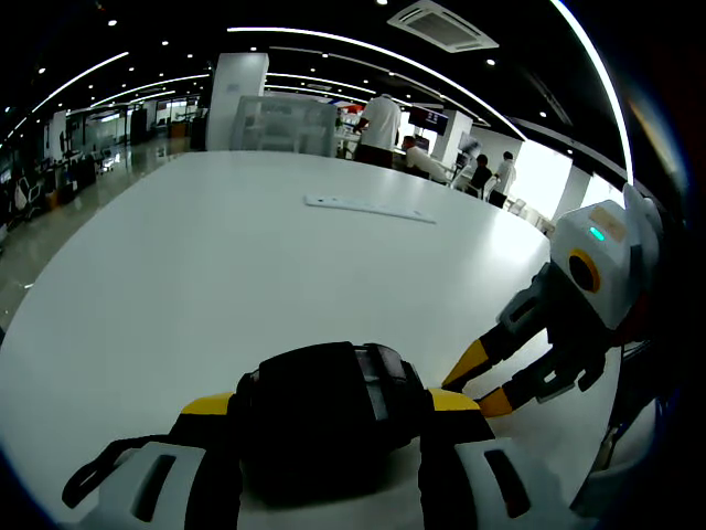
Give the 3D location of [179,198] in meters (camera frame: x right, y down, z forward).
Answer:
(-0.296, -0.153, 0.338)

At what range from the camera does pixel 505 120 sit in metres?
3.560

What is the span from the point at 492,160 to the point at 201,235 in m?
6.925

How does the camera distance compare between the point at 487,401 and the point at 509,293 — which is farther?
the point at 509,293

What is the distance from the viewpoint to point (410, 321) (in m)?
0.224

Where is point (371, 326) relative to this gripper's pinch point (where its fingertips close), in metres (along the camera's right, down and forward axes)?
(0.025, -0.018, 0.092)

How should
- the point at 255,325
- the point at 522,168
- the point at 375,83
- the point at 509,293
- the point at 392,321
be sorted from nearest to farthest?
the point at 255,325 → the point at 392,321 → the point at 509,293 → the point at 522,168 → the point at 375,83

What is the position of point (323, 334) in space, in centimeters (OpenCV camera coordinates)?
(-1.4, 4.4, 19.1)

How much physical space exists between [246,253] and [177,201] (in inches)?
8.89

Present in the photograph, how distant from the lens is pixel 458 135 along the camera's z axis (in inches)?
186.38

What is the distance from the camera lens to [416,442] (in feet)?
0.421

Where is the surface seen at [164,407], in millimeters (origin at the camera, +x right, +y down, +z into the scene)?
(-116, 84, 106)

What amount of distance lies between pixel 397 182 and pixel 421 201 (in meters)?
0.170

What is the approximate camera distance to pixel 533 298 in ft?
0.447

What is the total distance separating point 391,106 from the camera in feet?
7.268

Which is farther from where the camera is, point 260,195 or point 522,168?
point 522,168

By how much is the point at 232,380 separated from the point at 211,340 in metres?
0.039

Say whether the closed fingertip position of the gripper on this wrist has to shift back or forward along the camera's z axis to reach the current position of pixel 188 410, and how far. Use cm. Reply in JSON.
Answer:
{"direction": "back", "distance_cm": 4.7}

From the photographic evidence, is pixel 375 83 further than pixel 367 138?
Yes

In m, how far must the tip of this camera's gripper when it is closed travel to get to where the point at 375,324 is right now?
0.103

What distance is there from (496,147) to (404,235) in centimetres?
679.9

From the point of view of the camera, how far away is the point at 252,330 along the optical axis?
176mm

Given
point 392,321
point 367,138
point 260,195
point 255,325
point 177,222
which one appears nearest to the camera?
point 255,325

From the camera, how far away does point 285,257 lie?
0.260 meters

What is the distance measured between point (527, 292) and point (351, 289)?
17.1 cm

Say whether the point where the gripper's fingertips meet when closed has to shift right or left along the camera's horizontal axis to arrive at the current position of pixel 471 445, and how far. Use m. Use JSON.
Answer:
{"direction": "right", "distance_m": 0.040}

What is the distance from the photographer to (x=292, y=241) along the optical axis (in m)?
0.291
